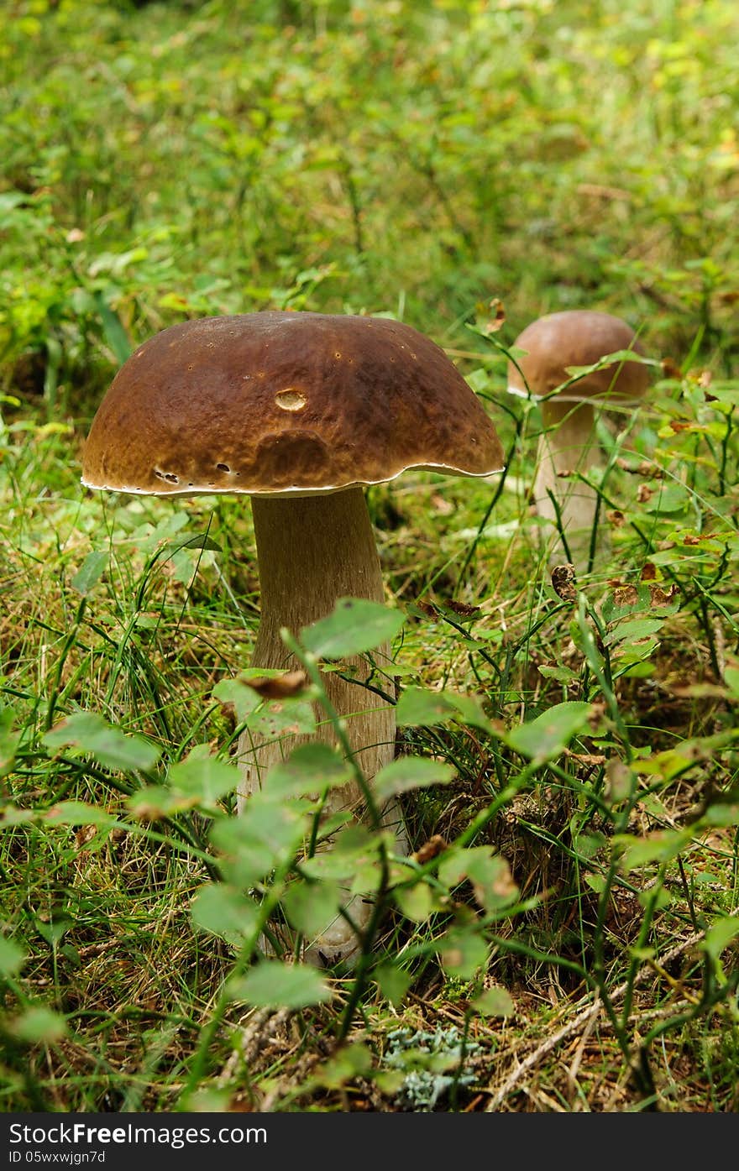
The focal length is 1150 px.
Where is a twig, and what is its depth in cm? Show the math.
Pixel: (581, 1020)
Edges: (485, 1106), (700, 931)
Size in the image = √((700 − 485)² + (1106 − 931)²) = 277 px
Actual size ≈ 7.4 cm
Depth = focal length × actual size / size in the image = 1150 × 7.4 / 277 = 30.7 cm
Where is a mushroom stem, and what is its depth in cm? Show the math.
Pixel: (306, 595)
Edges: (311, 497), (329, 811)
Size in the image = √((329 − 311)² + (811 − 497)²) = 315 px
Actual size ≈ 10.0 cm
Depth = focal length × actual size / size in the image = 1150 × 10.0 / 315 = 36.5 cm
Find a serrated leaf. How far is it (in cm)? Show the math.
Pixel: (102, 743)
Edges: (53, 727), (157, 759)
Size in the image = √((157 − 53)² + (759 − 727)²) = 109 px
Actual size ≈ 2.4 cm
Depth = focal length × actual size / size in the image = 1150 × 2.4 / 109 = 25.3 cm
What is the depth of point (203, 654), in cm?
44.9
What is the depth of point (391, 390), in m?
0.318
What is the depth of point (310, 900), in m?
0.230
